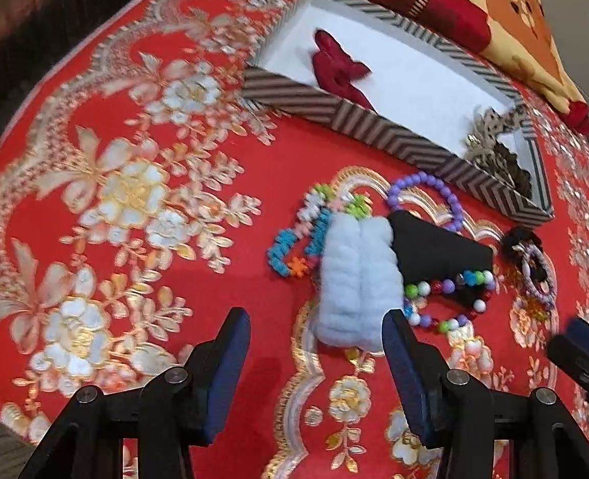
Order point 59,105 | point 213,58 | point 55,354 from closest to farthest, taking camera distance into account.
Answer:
point 55,354 < point 59,105 < point 213,58

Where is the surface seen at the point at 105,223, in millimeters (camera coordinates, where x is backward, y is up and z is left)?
(-184, 11, 127)

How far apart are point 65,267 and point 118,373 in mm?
77

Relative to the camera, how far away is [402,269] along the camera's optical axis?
187 millimetres

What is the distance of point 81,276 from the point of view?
16.8 centimetres

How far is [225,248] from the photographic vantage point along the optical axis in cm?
19.7

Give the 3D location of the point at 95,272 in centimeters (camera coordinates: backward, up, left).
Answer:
(-17.1, -2.1, 12.7)

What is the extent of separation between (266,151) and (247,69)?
6.8 centimetres

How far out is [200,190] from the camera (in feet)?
0.680

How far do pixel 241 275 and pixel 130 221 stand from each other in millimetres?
83

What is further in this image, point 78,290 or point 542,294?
point 542,294

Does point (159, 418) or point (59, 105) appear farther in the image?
point (59, 105)

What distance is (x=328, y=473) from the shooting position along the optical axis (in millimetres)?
156

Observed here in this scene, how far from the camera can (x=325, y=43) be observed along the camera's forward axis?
0.257 m

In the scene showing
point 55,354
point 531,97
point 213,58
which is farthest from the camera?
point 531,97

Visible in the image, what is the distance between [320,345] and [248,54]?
267mm

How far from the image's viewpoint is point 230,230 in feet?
0.664

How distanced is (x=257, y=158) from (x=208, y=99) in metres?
0.073

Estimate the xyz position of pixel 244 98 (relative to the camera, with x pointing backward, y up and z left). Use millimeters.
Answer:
(-245, 118, 44)

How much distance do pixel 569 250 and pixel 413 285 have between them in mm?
290

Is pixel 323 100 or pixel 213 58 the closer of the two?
pixel 323 100

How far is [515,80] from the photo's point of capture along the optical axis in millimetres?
424

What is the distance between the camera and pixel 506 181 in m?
0.231
